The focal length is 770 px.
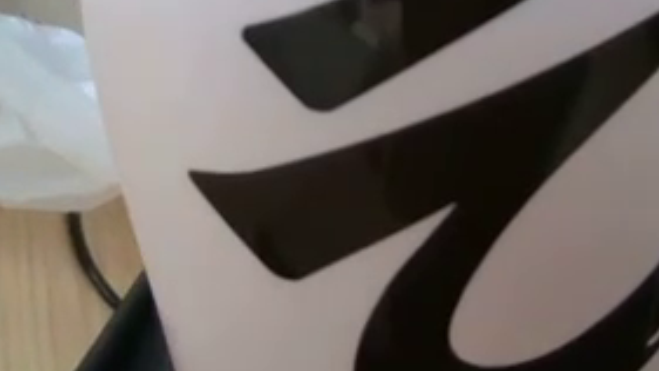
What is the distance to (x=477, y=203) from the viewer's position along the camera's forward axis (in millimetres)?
58

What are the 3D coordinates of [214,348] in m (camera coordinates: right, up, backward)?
(-0.011, -0.015, -0.072)

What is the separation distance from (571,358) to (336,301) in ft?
0.07

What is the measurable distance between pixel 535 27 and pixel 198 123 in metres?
0.03

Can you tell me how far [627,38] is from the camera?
0.05 metres

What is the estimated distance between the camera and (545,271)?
6.1 cm

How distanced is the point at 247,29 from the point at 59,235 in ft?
0.95

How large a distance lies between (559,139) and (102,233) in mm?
322

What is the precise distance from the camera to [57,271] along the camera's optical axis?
307 mm

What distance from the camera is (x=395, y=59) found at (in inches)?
2.16

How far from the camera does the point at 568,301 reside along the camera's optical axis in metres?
0.06

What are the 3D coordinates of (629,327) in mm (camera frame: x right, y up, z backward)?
(26, -12, -64)

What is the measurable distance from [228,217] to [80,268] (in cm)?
27.9

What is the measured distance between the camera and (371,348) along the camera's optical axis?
6.5 cm

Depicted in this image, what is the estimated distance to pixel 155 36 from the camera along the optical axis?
0.06m

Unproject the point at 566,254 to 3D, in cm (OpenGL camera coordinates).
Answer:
(1.9, -0.6, -6.0)

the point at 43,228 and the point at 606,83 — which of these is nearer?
the point at 606,83

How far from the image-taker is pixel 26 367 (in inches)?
10.16
